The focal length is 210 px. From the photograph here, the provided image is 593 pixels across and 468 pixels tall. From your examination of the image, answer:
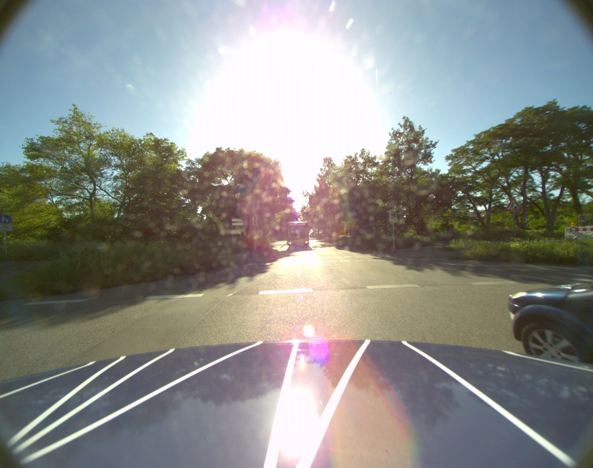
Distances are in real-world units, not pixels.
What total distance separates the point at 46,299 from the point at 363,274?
9933 mm

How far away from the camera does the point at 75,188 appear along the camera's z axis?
48.6ft

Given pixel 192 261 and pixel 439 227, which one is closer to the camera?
pixel 192 261

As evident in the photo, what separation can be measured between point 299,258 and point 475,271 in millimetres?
8735

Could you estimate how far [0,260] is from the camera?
491 inches

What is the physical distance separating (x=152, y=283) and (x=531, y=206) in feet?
134

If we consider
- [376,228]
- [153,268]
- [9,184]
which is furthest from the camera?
[376,228]

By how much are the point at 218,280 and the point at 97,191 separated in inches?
666

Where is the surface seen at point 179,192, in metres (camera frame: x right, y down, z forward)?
(-10.89, -4.04, 19.18)

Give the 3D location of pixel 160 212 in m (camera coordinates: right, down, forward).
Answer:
(-13.07, -2.23, 19.83)

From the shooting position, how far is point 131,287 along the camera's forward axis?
7.17 metres

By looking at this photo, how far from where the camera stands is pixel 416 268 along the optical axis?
29.0 ft

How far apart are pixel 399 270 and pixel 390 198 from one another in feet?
81.1

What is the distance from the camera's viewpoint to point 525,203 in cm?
2589

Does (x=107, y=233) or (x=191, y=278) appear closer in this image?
(x=191, y=278)

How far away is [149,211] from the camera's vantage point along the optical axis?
67.2 feet

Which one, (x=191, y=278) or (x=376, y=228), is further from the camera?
(x=376, y=228)

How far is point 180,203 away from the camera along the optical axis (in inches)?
905

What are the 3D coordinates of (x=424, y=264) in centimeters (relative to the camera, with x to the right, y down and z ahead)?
(600, 132, 982)

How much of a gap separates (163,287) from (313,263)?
668cm

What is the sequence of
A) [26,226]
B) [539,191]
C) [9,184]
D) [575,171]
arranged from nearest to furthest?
1. [9,184]
2. [26,226]
3. [575,171]
4. [539,191]

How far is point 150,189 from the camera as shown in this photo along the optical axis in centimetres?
2083

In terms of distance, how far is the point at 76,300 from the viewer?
19.7 ft
